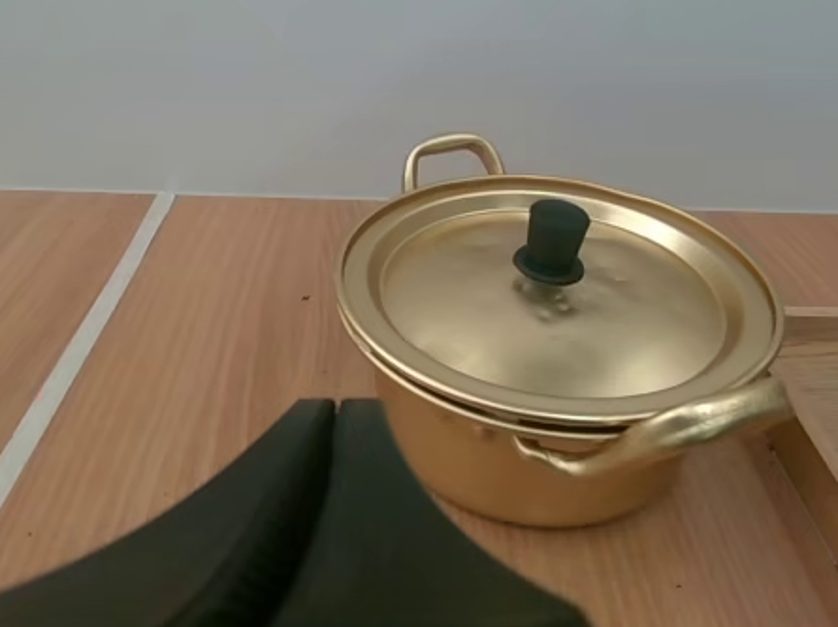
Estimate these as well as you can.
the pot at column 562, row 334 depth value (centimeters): 25.9
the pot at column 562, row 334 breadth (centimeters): 16.0
